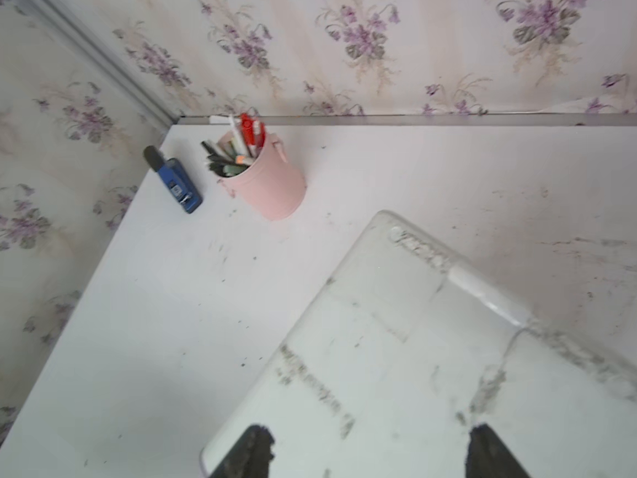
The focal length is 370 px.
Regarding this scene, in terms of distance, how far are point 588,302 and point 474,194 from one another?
0.579 feet

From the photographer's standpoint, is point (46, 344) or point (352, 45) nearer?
point (352, 45)

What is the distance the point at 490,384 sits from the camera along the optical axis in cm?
17.6

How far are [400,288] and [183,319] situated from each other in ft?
1.55

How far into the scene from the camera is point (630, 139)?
407mm

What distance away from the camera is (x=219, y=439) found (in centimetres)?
24.2

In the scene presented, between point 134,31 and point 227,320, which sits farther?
point 134,31

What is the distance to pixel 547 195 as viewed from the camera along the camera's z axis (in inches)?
16.77

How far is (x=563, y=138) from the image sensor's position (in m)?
0.45

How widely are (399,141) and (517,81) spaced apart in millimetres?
178

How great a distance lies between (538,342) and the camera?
17.2 cm

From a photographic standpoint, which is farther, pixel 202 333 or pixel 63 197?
pixel 63 197

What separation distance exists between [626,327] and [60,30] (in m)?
0.94

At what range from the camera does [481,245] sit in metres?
0.44

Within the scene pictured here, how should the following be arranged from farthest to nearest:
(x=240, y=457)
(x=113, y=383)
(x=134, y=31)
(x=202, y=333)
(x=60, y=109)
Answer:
(x=60, y=109) > (x=134, y=31) > (x=113, y=383) > (x=202, y=333) > (x=240, y=457)

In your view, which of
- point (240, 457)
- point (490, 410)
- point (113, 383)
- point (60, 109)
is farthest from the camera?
point (60, 109)

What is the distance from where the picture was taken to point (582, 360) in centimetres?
16.1

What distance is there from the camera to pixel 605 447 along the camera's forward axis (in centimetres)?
14.7

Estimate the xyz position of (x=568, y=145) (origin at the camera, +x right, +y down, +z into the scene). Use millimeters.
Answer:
(320, -110, 438)

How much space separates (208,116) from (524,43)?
62.7cm

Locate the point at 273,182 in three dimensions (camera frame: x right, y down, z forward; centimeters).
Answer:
(-6.1, -7.5, 54.4)

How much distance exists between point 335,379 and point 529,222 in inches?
13.20

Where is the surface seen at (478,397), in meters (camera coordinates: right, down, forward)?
(0.080, 0.073, 0.177)
